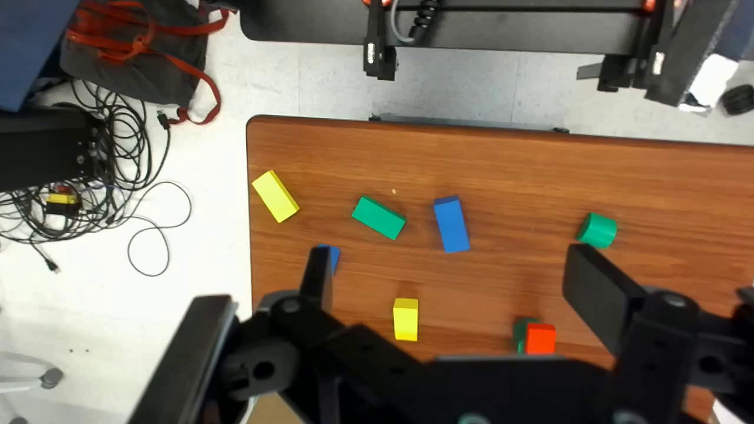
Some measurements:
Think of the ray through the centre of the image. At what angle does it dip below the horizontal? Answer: Approximately 71°
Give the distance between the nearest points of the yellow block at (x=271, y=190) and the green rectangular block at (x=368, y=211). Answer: Approximately 7.1 centimetres
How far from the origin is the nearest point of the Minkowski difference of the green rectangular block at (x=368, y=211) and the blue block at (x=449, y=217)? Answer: Approximately 4.3 centimetres
